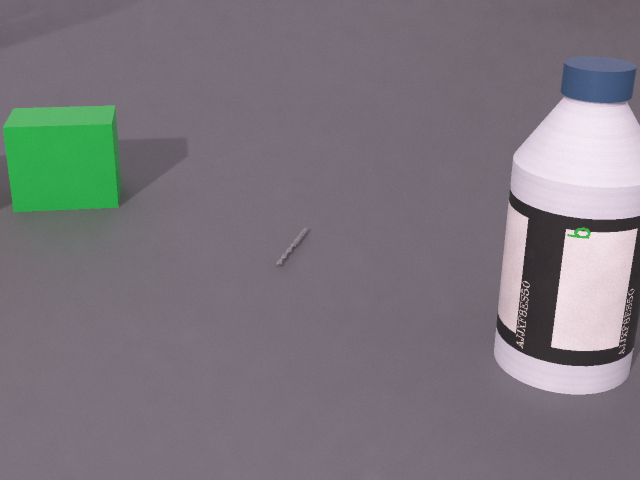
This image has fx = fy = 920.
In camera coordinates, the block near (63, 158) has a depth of 0.609 m.
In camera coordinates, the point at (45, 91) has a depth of 0.911 m.
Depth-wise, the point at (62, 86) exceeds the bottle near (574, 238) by 0.537 m.
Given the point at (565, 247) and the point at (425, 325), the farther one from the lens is the point at (425, 325).
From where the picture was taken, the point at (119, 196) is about 0.642 m away.
